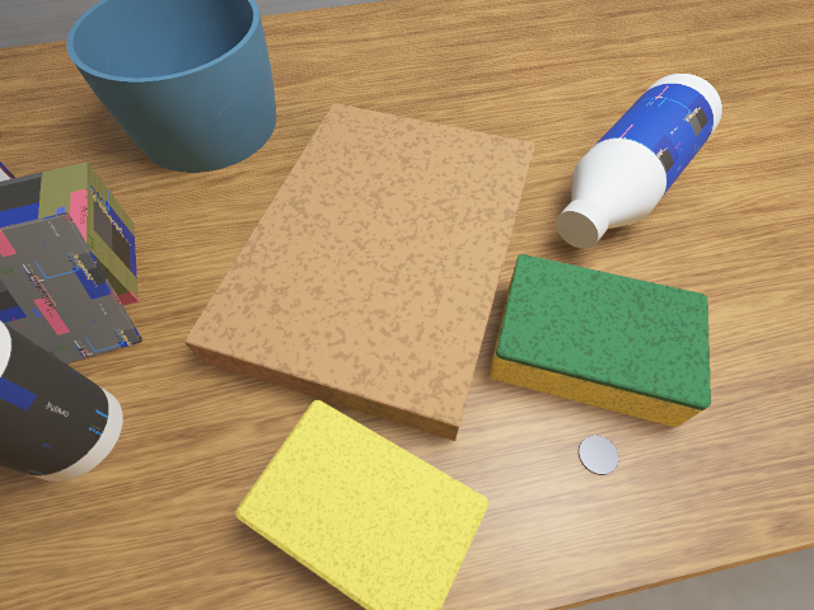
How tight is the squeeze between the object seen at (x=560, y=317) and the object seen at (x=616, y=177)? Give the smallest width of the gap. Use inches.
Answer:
1 inch
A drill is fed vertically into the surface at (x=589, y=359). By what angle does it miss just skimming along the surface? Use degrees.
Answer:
90 deg
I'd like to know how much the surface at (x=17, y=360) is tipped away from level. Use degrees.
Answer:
90 deg
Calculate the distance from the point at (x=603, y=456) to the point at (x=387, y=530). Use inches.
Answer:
5 inches
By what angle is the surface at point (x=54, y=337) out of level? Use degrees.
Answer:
63 deg
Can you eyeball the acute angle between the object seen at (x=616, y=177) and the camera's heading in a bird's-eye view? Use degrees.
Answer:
42 deg
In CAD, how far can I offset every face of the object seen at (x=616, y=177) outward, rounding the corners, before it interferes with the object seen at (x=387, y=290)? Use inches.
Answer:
1 inch
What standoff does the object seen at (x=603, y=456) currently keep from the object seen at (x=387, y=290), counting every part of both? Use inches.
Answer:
3 inches
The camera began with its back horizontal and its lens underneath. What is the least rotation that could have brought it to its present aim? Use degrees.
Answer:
31 deg
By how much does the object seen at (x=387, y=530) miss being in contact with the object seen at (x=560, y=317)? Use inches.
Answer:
3 inches
